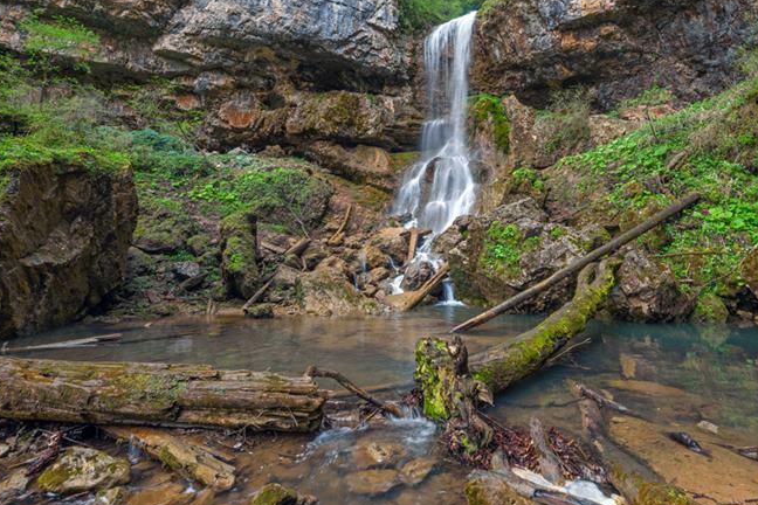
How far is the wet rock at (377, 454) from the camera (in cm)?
258.8
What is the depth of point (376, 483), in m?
2.326
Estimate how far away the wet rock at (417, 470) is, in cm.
240.2
